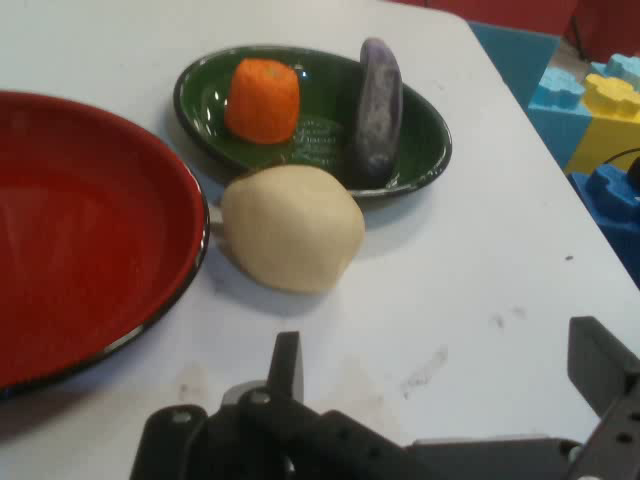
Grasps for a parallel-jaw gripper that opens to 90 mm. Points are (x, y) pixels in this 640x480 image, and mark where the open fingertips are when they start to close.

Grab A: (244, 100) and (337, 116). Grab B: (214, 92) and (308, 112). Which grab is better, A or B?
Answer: B

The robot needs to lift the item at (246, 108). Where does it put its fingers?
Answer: [[217, 90], [310, 102]]

